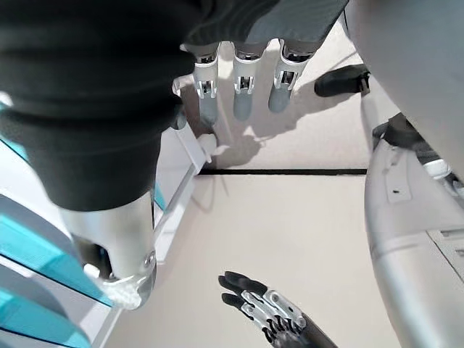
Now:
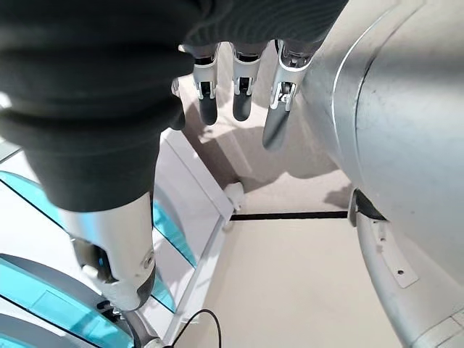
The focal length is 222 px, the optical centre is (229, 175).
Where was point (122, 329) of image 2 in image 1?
hidden
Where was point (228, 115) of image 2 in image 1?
hidden
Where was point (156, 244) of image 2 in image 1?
hidden
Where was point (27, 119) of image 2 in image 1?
on the gripper
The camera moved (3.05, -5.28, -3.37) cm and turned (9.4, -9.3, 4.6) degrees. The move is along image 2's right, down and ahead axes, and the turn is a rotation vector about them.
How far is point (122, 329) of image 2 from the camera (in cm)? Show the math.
Same point in image 1: hidden, so can't triangulate
Depth by eye ~ 47.1 cm
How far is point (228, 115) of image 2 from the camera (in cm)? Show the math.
Same point in image 1: hidden, so can't triangulate
Depth by eye ~ 84.1 cm
